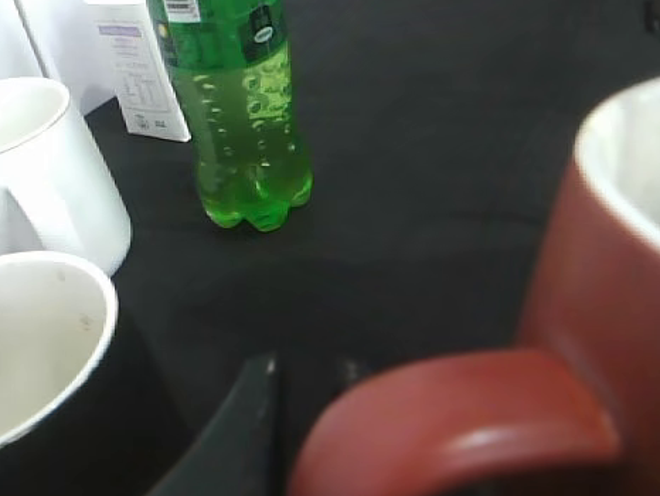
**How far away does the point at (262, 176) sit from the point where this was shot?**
Maybe 0.338 metres.

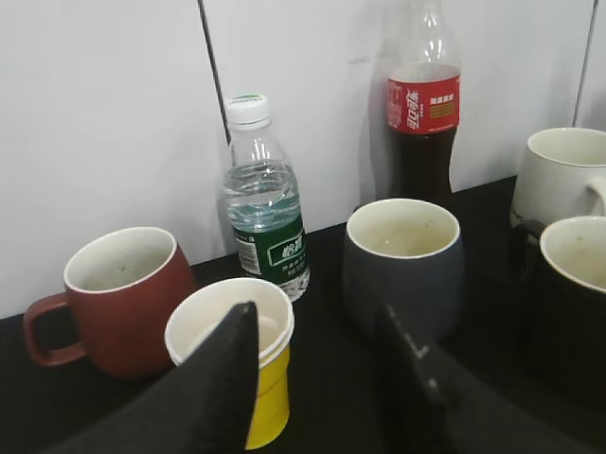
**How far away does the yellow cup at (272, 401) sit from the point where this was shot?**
Maybe 0.264 metres.

